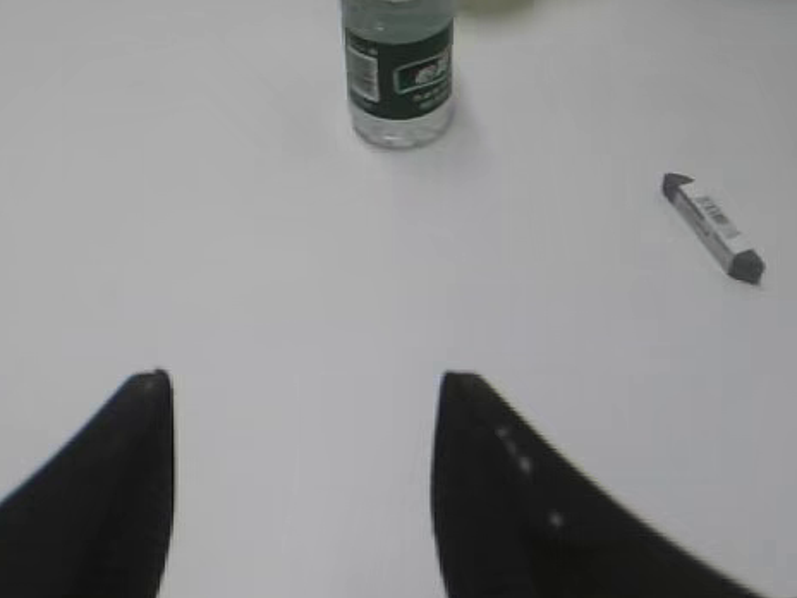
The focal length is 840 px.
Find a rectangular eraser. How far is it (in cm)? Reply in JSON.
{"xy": [699, 210], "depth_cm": 40.9}
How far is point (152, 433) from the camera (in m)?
0.104
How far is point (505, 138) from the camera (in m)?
0.474
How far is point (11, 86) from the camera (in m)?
0.557
